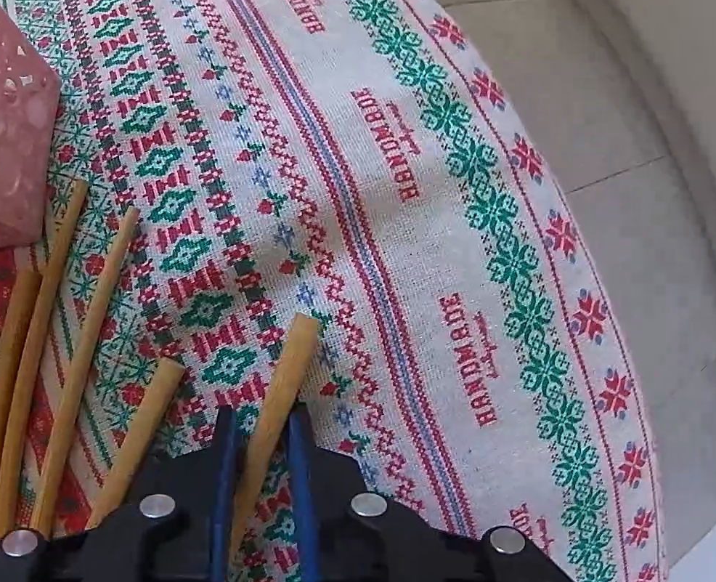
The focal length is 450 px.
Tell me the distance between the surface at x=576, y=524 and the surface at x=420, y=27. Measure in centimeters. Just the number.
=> 19
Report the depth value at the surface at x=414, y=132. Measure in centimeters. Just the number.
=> 14
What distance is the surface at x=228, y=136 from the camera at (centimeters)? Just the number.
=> 13
